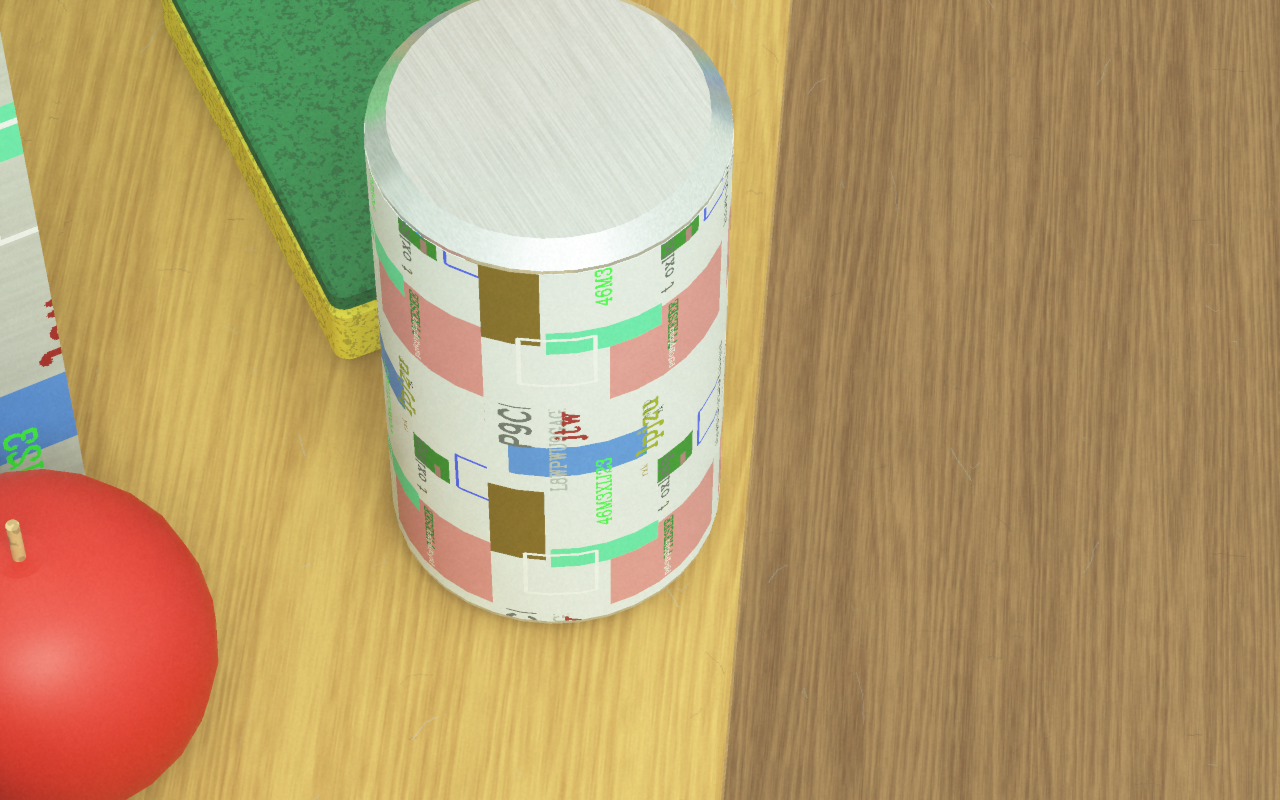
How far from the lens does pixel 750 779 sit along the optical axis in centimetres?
174.7

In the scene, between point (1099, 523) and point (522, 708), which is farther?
point (1099, 523)

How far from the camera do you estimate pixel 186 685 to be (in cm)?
72.4

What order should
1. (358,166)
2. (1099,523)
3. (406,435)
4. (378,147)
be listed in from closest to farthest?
1. (378,147)
2. (406,435)
3. (358,166)
4. (1099,523)

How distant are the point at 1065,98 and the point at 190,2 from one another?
46.50 inches

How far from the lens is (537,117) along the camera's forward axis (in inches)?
27.40

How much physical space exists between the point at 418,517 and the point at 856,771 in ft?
3.290

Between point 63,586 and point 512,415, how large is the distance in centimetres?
8.7

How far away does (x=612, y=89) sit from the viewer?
70.0 cm

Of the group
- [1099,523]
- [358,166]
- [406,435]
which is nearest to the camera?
[406,435]

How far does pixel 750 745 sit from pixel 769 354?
21.8 centimetres

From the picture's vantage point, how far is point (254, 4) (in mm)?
841

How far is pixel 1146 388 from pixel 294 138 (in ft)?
3.612

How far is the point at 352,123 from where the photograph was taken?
2.696ft

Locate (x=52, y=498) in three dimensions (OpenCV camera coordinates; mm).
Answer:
(-108, 18, 724)

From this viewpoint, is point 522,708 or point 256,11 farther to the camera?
point 256,11

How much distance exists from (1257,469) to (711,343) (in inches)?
45.33

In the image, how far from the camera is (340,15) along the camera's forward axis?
83.9cm

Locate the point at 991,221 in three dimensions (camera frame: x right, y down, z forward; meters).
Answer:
(0.173, -0.088, 1.932)

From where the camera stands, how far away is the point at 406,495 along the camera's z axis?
0.767 meters

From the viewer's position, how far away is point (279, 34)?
2.743 feet

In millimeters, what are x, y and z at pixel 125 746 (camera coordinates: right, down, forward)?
(-94, 63, 717)

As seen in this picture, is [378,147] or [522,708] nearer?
[378,147]
